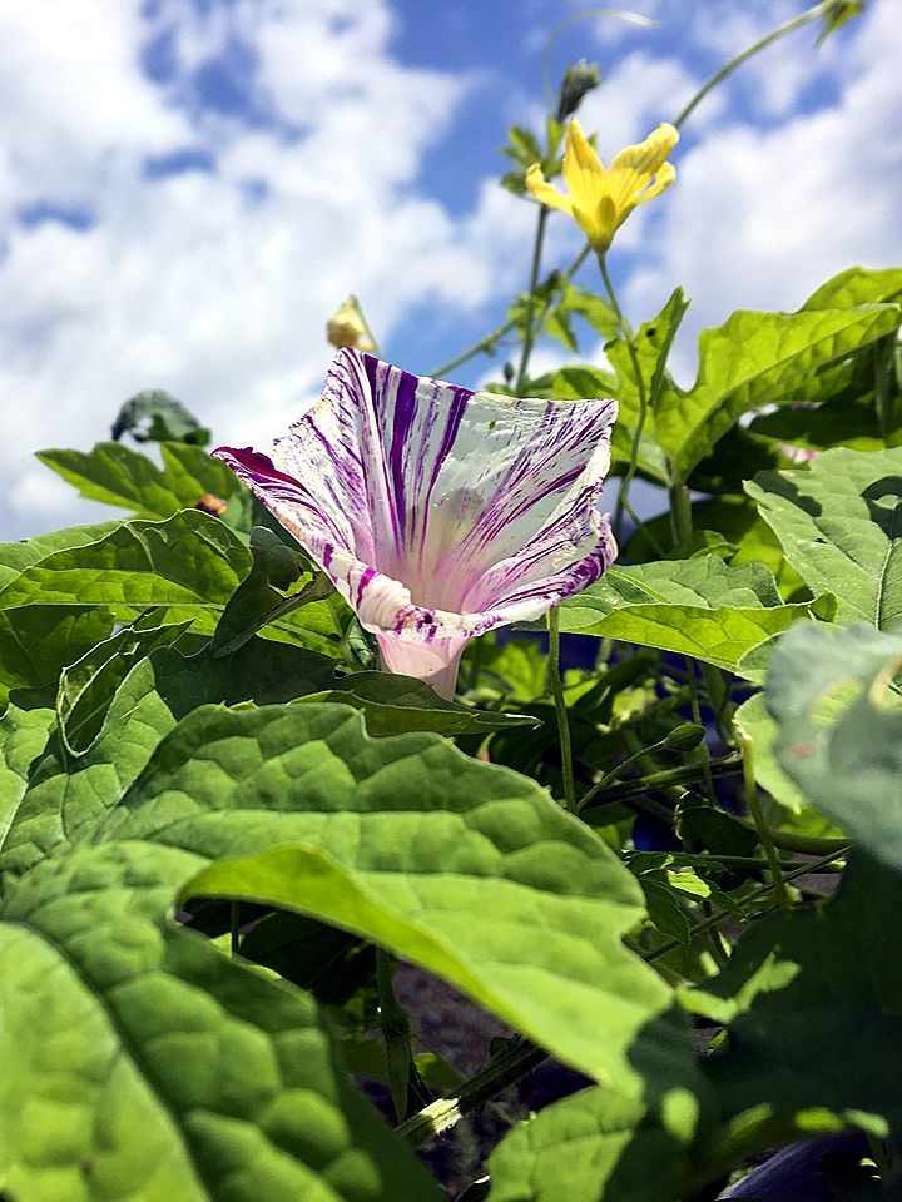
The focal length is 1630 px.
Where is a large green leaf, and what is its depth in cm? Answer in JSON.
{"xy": [414, 865], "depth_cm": 18.5}
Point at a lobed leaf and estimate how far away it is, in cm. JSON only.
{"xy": [688, 609], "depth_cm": 25.5}
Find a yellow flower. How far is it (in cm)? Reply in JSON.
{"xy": [608, 184], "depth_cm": 33.7}
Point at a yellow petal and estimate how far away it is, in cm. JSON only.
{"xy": [581, 168], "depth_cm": 33.8}
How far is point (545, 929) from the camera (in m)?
0.179
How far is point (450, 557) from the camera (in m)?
0.255
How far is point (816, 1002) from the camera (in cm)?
19.4
